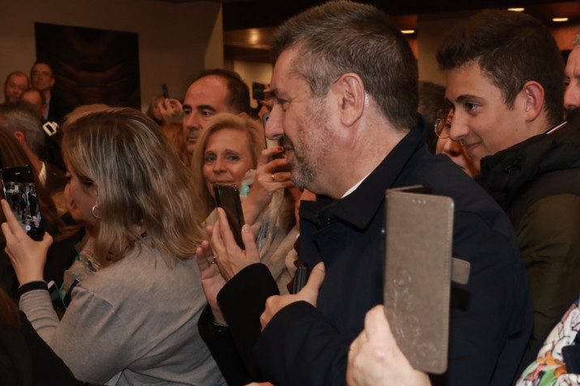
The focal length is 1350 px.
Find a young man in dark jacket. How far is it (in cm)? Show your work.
Pixel: (530, 148)
Opposite edges: (487, 11), (574, 295)
Span in pixels = √((574 − 487)² + (295 − 11)²) = 297 px
Real span ≈ 57.4 cm
Depth = focal length × real span ÷ span in pixels = 1350 × 57.4 ÷ 297 = 260.9 cm
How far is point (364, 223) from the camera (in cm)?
193.6
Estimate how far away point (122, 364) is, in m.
2.500
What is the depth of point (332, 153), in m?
2.061
